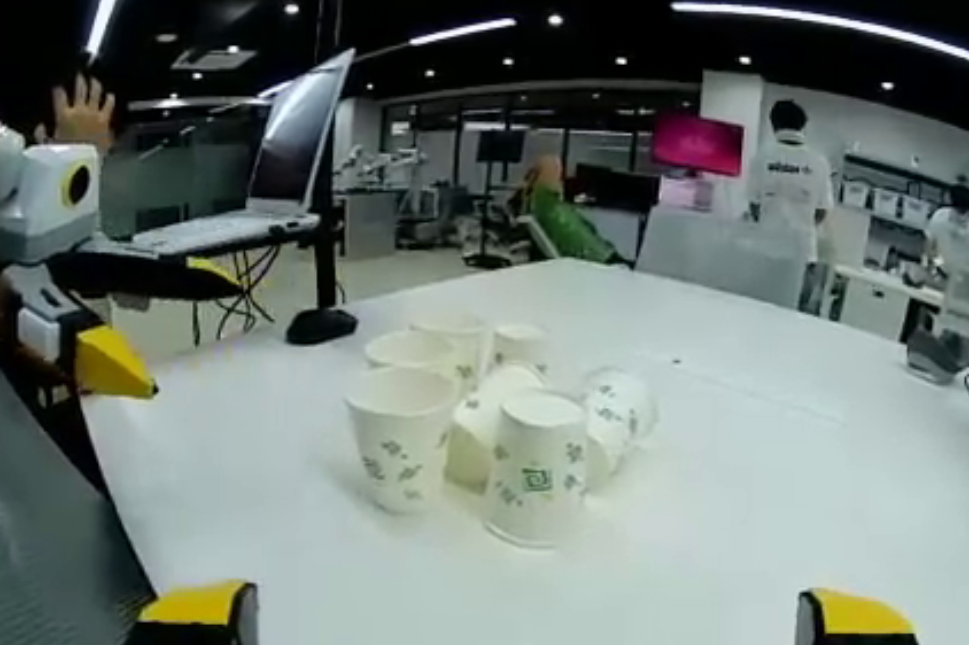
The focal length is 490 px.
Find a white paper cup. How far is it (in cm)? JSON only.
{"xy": [478, 414], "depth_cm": 34.0}
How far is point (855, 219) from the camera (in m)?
2.35
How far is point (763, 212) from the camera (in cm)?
212.7
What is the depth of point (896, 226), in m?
3.54
